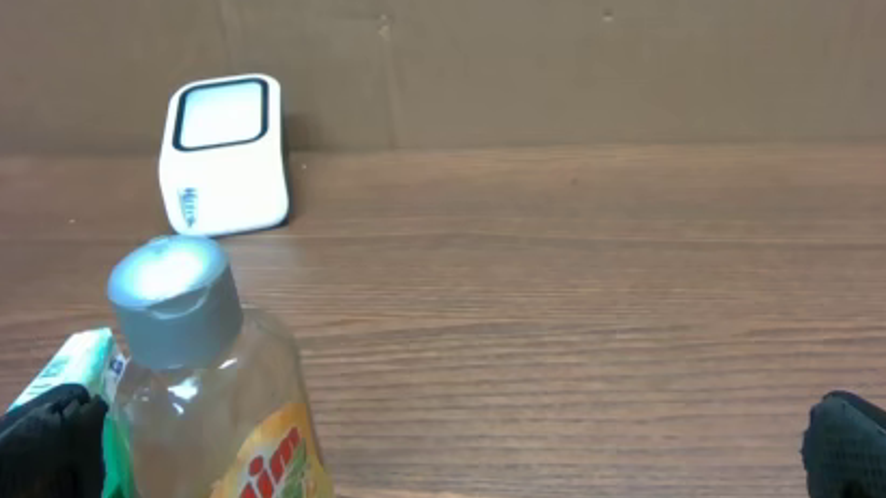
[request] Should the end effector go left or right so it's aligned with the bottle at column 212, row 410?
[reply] left
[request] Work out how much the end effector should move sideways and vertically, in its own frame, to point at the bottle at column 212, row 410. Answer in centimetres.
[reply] left by 7.1 and down by 6.7
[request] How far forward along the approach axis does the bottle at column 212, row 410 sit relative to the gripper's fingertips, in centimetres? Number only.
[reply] 7.2
